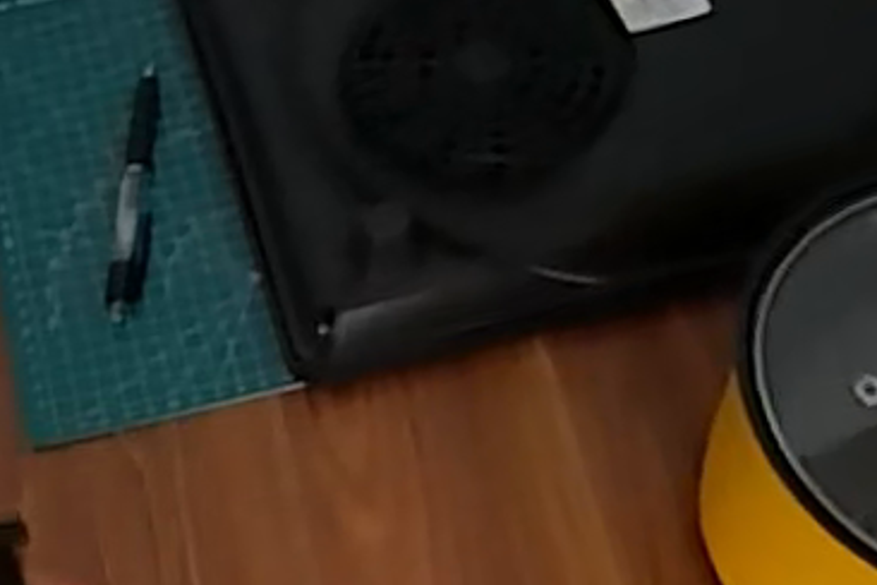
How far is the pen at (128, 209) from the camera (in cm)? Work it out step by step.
Edges: (154, 67), (121, 320)
Physical size across the line of sight: about 12.0 cm
Size in pixels = sqrt((154 - 121)^2 + (320 - 67)^2) = 255 px
Focal length: about 1480 px
Depth = focal length * physical size / size in pixels = 1480 * 12.0 / 255 = 69.6 cm
